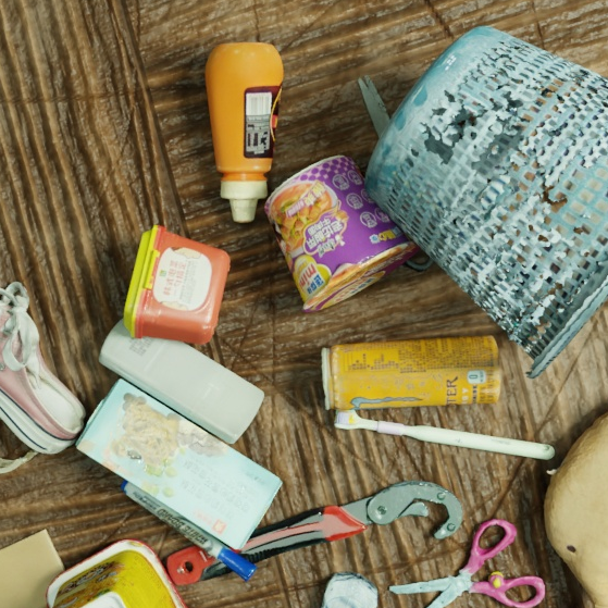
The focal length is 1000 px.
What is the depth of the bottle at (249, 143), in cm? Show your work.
Edge pixels: (244, 42), (244, 222)
Actual size ~ 15.5 cm
Size in the image = 222 - 42 = 180 px
Distance = focal length * actual size / size in the image = 1000 * 15.5 / 180 = 86.1 cm
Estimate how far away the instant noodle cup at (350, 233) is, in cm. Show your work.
Edge pixels: (297, 172), (367, 287)
Actual size ~ 11.2 cm
Size in the image = sqrt((367 - 297)**2 + (287 - 172)**2) = 135 px
Distance = focal length * actual size / size in the image = 1000 * 11.2 / 135 = 83.0 cm
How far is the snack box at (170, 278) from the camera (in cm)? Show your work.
Edge pixels: (162, 226), (136, 338)
Actual size ~ 10.0 cm
Size in the image = sqrt((162 - 136)**2 + (338 - 226)**2) = 115 px
Distance = focal length * actual size / size in the image = 1000 * 10.0 / 115 = 87.0 cm
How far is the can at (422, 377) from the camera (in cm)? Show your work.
Edge pixels: (322, 379), (500, 368)
Actual size ~ 15.2 cm
Size in the image = sqrt((500 - 322)**2 + (379 - 368)**2) = 178 px
Distance = focal length * actual size / size in the image = 1000 * 15.2 / 178 = 85.4 cm
